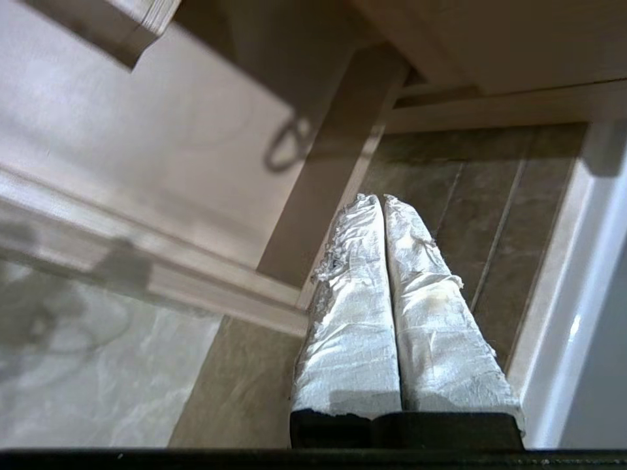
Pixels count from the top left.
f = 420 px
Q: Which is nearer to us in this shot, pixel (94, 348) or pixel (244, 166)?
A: Pixel (244, 166) is nearer.
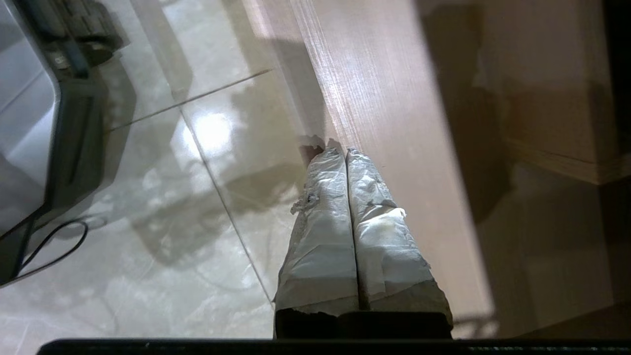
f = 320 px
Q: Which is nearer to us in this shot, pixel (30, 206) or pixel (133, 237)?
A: Pixel (30, 206) is nearer.
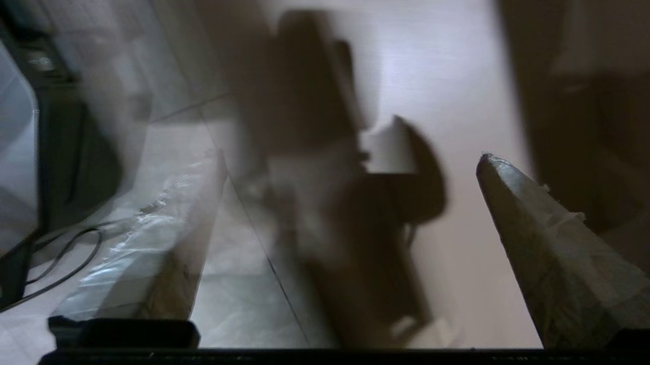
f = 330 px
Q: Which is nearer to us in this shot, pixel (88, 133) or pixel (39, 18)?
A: Pixel (39, 18) is nearer.
